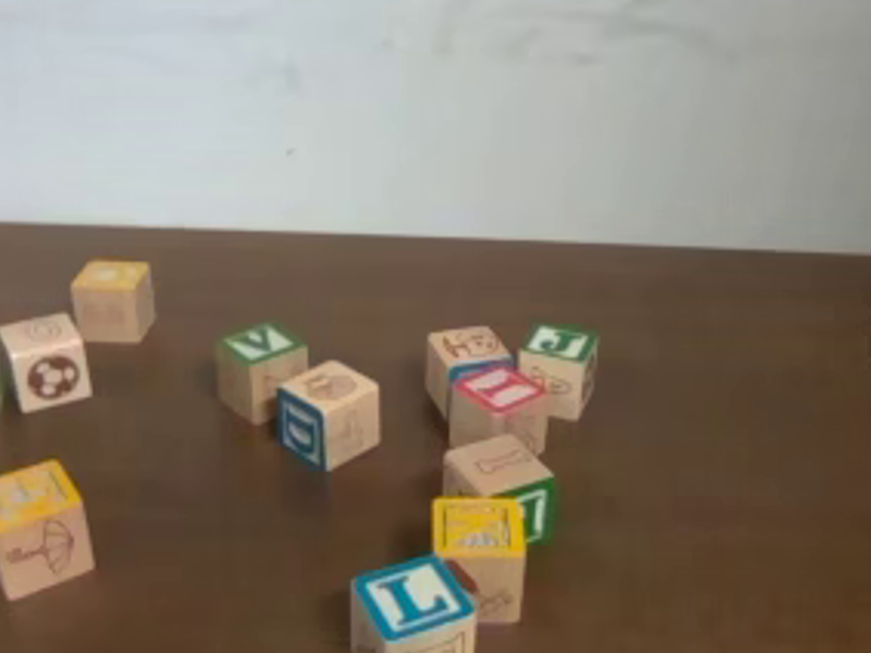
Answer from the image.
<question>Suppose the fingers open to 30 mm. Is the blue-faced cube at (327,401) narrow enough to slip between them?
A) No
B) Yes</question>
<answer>A) No</answer>
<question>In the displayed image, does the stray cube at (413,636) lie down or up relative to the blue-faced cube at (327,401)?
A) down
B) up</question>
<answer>A) down</answer>
